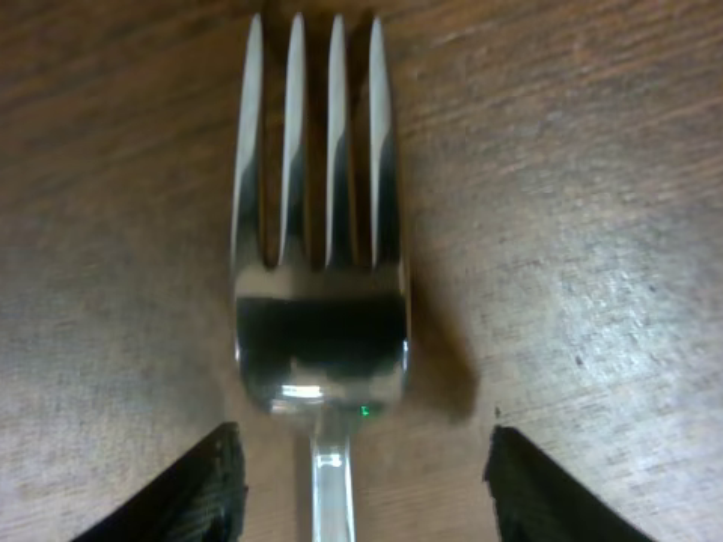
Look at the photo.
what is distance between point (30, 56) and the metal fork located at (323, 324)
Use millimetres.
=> ~58 mm
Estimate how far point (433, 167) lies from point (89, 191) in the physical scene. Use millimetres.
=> ~56 mm
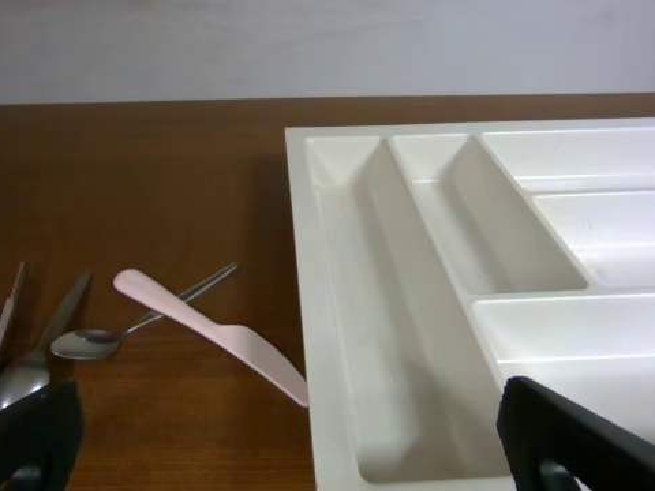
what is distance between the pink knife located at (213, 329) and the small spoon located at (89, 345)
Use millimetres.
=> ~78 mm
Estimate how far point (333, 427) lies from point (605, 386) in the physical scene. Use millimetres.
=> ~183 mm
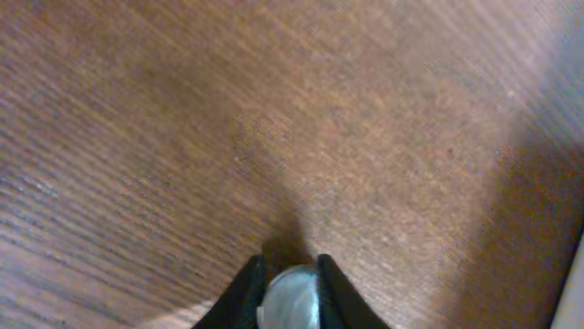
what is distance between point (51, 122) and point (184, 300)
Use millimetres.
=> ~65 mm
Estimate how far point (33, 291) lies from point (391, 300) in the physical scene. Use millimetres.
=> ~118 mm
